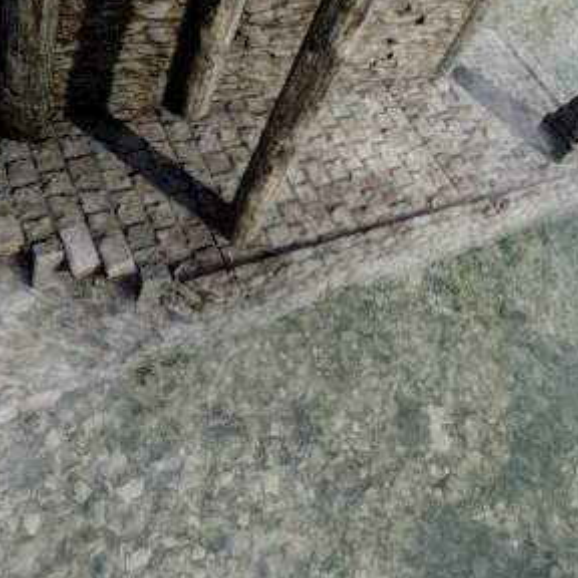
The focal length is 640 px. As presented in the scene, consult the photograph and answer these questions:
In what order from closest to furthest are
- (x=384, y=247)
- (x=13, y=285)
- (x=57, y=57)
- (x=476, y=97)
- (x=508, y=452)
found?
(x=57, y=57), (x=13, y=285), (x=384, y=247), (x=508, y=452), (x=476, y=97)

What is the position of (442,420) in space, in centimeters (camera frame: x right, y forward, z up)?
(202, 886, -162)

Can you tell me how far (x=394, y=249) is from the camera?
8.57m

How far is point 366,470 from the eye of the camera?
8317mm

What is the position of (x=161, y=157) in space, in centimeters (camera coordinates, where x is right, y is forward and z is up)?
(-160, 792, 169)

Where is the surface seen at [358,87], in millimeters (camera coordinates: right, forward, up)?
(1120, 9897, 3278)

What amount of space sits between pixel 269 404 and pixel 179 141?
348 centimetres

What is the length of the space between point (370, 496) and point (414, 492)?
597 millimetres

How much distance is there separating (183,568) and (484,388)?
4.59 m

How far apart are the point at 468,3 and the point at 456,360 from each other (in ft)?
17.8

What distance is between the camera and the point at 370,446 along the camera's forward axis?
8460mm

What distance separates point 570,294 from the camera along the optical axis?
10.6 meters

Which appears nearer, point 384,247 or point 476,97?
point 384,247

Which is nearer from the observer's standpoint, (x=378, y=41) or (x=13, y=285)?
(x=13, y=285)

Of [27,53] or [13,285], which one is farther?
[13,285]

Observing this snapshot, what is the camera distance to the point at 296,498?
7911mm

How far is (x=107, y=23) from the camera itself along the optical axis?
21.6 feet

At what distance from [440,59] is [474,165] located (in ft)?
6.79

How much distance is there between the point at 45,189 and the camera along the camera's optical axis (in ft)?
23.5

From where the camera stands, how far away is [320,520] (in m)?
7.90

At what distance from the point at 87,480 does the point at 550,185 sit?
7.89 m

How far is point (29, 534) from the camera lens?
6.95 metres

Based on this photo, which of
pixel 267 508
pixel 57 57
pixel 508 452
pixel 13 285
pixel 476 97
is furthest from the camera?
pixel 476 97
